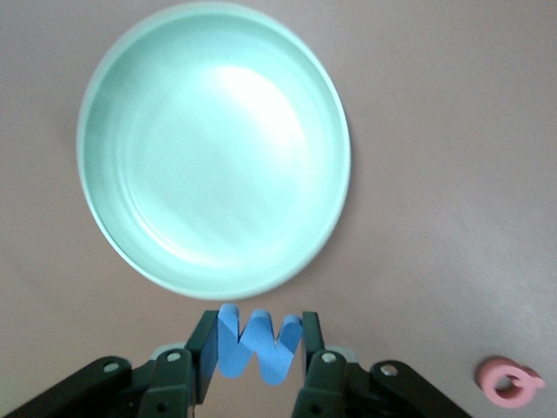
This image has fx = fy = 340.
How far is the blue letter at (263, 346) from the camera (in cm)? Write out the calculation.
True size ≈ 3.5 cm
Endpoints: (219, 339), (294, 352)
Size in pixels = √((294 − 219)² + (352 − 339)²) = 76 px
Distance = focal length × true size / size in pixels = 340 × 3.5 / 76 = 15.7 cm
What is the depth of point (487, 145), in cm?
22.2
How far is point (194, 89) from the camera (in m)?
0.246
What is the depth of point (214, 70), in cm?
24.1
